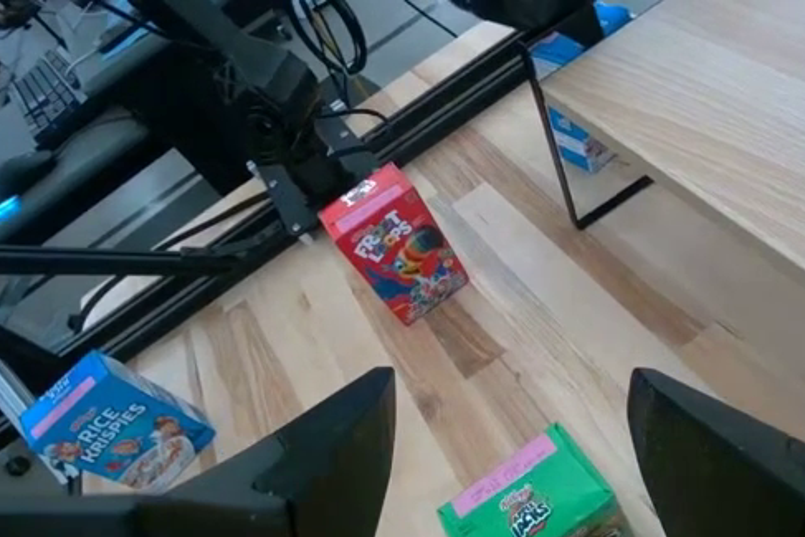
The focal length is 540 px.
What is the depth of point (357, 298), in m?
0.529
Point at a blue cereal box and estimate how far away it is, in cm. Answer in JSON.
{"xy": [106, 422], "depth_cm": 41.5}
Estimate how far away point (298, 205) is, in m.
0.610
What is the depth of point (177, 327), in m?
0.606
